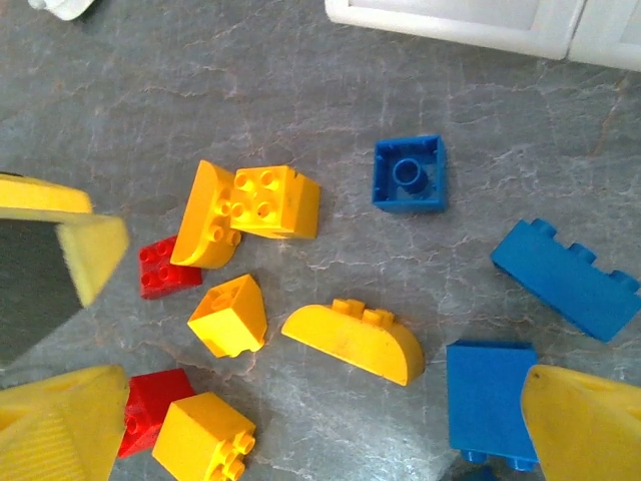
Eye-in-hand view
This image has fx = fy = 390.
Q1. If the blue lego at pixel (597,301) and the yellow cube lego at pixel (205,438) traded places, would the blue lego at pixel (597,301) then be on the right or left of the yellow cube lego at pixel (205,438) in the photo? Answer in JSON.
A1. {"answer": "left"}

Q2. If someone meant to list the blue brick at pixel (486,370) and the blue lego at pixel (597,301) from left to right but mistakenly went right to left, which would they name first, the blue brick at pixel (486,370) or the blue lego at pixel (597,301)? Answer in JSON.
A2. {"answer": "the blue lego"}

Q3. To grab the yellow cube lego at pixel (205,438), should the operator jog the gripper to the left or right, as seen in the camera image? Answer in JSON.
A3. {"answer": "left"}

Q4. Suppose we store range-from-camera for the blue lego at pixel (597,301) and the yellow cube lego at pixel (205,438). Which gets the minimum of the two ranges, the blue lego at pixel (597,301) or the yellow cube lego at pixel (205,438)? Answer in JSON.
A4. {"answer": "the blue lego"}

